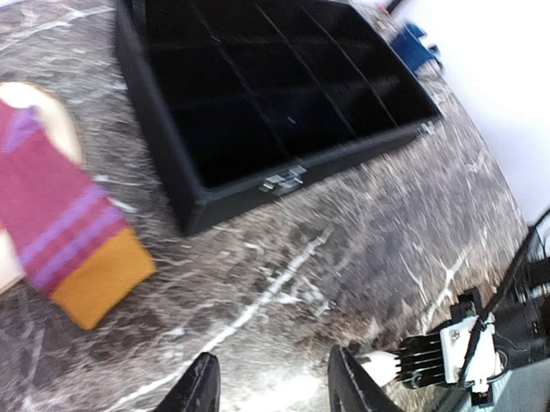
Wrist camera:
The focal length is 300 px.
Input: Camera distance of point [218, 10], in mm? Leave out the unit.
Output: 285
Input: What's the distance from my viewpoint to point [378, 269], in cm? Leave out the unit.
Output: 29.3
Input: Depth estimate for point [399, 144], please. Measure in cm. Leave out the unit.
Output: 32.6
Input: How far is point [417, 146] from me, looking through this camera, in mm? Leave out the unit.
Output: 413
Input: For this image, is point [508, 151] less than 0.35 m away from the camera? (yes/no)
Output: No
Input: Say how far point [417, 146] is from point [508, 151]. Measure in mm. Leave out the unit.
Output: 417
